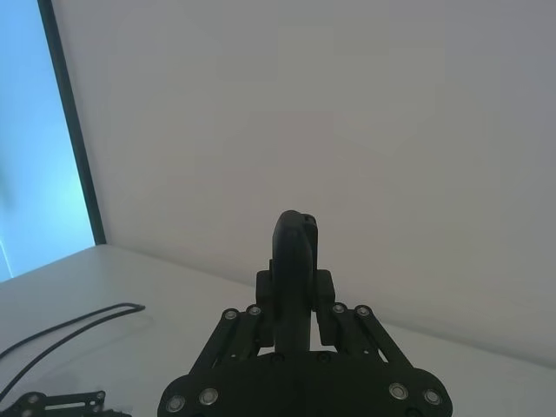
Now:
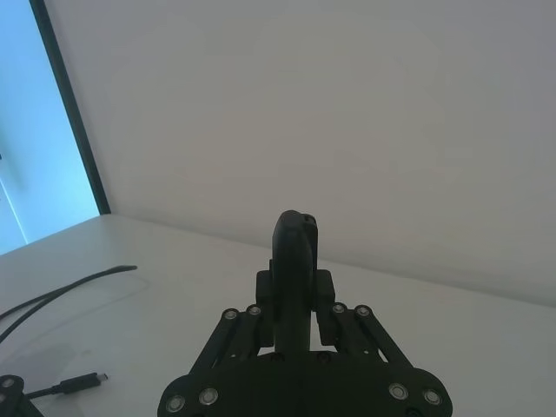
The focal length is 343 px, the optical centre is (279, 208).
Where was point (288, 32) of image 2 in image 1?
[295, 107]
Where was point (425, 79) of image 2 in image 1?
[410, 160]
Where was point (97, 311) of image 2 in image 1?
[105, 348]
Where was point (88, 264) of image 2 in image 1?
[91, 298]
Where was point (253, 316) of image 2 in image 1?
on the gripper
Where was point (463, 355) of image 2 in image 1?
hidden
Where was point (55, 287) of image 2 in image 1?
[60, 321]
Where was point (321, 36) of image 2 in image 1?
[324, 114]
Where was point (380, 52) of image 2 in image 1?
[373, 133]
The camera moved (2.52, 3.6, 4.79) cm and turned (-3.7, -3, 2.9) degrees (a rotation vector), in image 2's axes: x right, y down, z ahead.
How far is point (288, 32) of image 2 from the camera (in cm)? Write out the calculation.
In image 1: (295, 107)
Lens distortion: small
With the camera's turn undone = (295, 107) rotated by (3.7, 3, -2.9) degrees = (308, 81)
Parallax in y = 81 - 32 = 49 px
Pixels from centre = 81 - 208 = -127 px
Depth = (focal length * move down - pixels from centre * move ahead) / parallax = (343 * 3.6 - (-127) * 4.79) / 49 = (1234.8 - (-608.33)) / 49 = 1843.13 / 49 = 37.6 cm
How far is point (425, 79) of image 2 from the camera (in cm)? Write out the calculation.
In image 1: (410, 160)
Lens distortion: small
With the camera's turn undone = (410, 160) rotated by (3.7, 3, -2.9) degrees = (429, 129)
Parallax in y = 129 - 79 = 50 px
Pixels from centre = 129 - 208 = -79 px
Depth = (focal length * move down - pixels from centre * move ahead) / parallax = (343 * 3.6 - (-79) * 4.79) / 50 = (1234.8 - (-378.41)) / 50 = 1613.21 / 50 = 32.3 cm
